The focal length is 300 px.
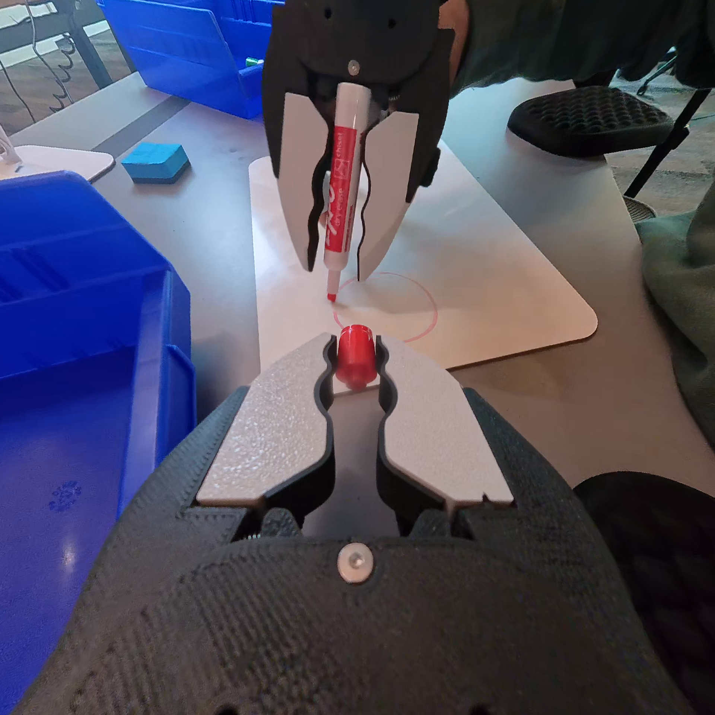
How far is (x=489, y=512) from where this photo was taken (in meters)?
0.062

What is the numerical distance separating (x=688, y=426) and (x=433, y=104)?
0.221m

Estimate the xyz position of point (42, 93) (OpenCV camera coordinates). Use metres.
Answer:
(-2.722, -2.281, 2.590)

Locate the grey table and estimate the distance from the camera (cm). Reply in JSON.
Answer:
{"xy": [201, 232], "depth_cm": 27.9}

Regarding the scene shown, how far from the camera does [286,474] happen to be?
0.068 metres

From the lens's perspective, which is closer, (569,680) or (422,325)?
(569,680)

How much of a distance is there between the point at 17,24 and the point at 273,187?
1.925 metres

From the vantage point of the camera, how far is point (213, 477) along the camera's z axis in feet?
0.221

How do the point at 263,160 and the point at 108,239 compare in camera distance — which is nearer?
the point at 108,239

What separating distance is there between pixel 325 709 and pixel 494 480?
0.161 ft

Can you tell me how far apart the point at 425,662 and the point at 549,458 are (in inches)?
5.95

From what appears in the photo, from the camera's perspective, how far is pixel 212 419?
82 mm

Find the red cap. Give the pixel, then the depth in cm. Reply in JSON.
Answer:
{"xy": [354, 359], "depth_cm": 12.6}

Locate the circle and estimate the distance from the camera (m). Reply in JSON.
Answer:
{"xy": [429, 303], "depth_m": 0.220}

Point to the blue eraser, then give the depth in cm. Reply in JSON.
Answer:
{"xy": [156, 162], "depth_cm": 31.3}

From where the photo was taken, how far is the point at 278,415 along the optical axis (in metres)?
0.084

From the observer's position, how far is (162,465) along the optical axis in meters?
0.070

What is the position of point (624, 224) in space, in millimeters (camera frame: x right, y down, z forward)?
(236, -118, 266)

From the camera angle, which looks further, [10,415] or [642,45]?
[642,45]

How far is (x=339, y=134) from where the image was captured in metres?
0.162

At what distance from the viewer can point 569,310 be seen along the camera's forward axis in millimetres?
213
